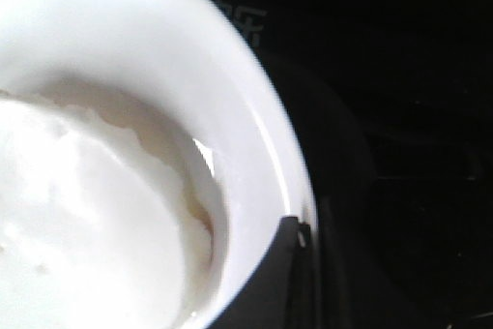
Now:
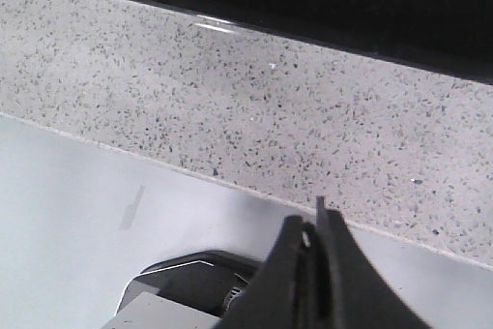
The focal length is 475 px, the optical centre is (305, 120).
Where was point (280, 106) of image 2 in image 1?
out of view
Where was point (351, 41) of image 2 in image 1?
out of view
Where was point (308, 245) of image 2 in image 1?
on the gripper
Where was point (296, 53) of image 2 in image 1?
out of view
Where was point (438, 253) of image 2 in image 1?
out of view
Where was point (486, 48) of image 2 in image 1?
out of view
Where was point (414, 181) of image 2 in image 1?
out of view
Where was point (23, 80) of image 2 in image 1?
out of view
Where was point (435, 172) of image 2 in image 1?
out of view
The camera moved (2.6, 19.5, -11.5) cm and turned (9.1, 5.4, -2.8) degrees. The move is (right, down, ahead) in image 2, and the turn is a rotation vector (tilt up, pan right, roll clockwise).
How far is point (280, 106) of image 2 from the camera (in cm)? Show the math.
Same point in image 1: out of view, so can't triangulate
Depth by eye ~ 25.2 cm
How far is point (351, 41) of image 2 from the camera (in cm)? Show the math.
Same point in image 1: out of view, so can't triangulate
Depth by eye ~ 25.3 cm
